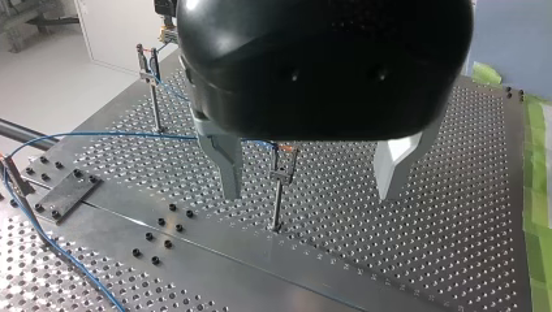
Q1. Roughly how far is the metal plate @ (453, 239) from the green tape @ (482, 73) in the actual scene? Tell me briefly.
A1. Around 61 centimeters, point to point.

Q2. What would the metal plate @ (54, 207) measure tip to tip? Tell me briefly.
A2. Around 9 centimeters long.

